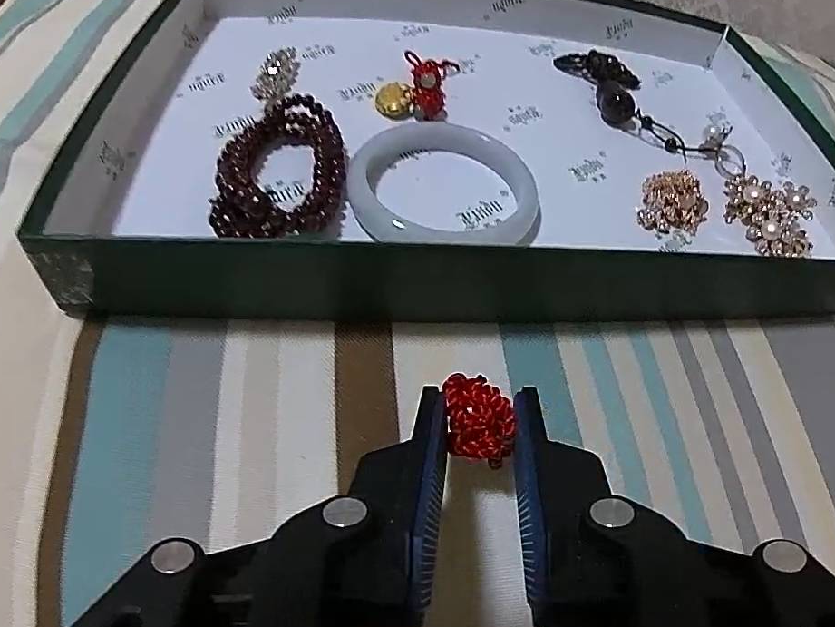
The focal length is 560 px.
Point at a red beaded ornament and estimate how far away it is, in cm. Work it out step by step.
Location: (478, 413)
Edges: (475, 377), (483, 459)
Apparent size = sqrt((483 - 475)**2 + (459 - 377)**2) = 82 px
Physical size ~ 2.0 cm
Depth = focal length * physical size / apparent size = 560 * 2.0 / 82 = 13.7 cm
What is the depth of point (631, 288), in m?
0.166
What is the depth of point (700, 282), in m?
0.169
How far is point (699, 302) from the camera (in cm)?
18.0
